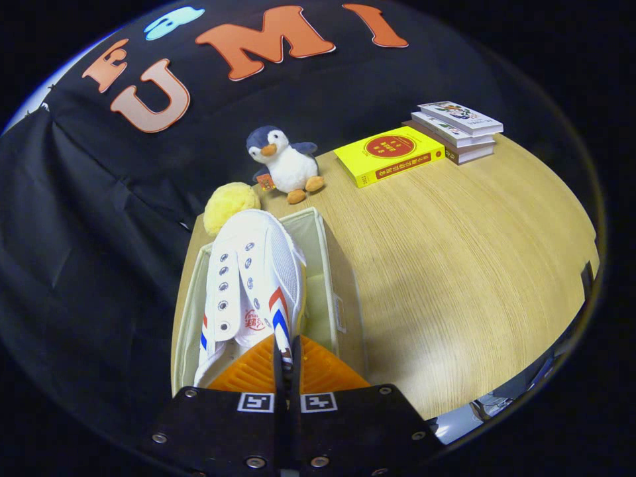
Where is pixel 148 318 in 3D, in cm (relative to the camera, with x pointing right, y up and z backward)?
(-71.8, -39.5, -66.2)

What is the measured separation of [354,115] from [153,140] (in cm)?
72.9

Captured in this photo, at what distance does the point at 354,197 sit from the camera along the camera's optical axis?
1.595 feet

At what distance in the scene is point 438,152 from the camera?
45.2 cm

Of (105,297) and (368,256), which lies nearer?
(368,256)

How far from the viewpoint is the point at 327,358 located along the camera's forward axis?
0.347ft

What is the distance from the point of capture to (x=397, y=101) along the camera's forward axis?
1.884 ft

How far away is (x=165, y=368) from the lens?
2.016 feet

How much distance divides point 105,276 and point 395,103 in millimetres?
1325

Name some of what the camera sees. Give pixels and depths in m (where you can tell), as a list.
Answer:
- flat yellow book (389,156): 0.482 m
- plush penguin (285,164): 0.482 m
- white shoe (250,278)
- table (452,265): 0.310 m
- open storage box (334,285)
- round yellow fuzzy ball (230,206): 0.469 m

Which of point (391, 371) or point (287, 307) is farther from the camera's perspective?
point (391, 371)

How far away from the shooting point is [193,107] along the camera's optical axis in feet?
1.631

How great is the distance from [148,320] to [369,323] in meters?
0.911

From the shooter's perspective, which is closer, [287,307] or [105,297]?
[287,307]

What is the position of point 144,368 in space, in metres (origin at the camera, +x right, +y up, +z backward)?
(-0.689, -0.617, -0.512)

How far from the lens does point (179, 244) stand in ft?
2.852

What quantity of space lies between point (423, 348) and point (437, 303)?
80 mm

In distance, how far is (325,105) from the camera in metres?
0.581
